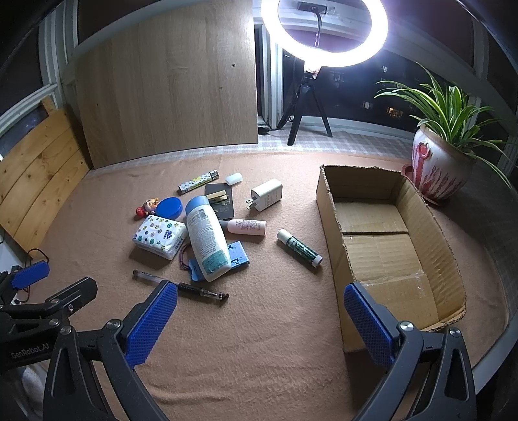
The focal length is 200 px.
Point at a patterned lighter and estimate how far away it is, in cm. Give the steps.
Position in the image: (211, 176)
Opposite edges: (178, 190), (218, 173)
Size in the image = √((218 − 178)² + (190 − 173)²) = 43 px
Real size ≈ 8.4 cm
Depth = focal length × real size / size in the image = 200 × 8.4 / 43 = 39.1 cm
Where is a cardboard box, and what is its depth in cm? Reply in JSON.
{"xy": [385, 240], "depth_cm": 26.8}
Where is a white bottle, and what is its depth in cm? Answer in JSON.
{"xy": [206, 233], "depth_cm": 25.3}
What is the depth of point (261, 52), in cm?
38.9
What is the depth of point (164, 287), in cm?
8.7
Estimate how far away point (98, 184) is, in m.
0.418
